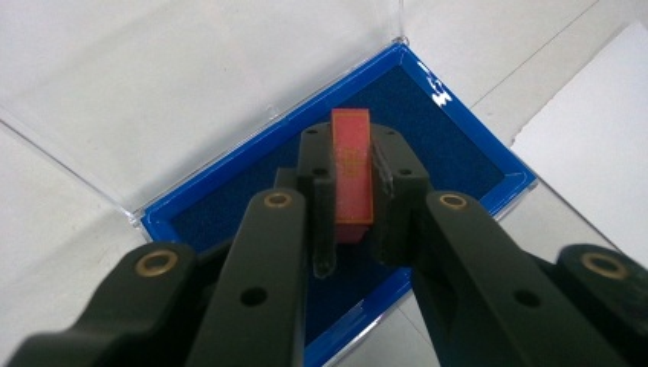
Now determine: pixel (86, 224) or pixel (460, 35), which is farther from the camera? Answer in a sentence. When pixel (86, 224) and pixel (460, 35) are compared by camera distance, the farther is pixel (460, 35).
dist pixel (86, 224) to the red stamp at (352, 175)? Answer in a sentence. As the crow flies, pixel (86, 224) to the red stamp at (352, 175) is 11.4 centimeters.
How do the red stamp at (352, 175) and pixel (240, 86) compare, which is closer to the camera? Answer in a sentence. Of the two, the red stamp at (352, 175) and pixel (240, 86), the one nearest the camera is the red stamp at (352, 175).
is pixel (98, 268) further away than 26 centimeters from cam No.
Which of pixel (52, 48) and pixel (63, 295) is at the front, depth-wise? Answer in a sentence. From the camera's viewpoint, the closer of pixel (52, 48) and pixel (63, 295) is pixel (63, 295).
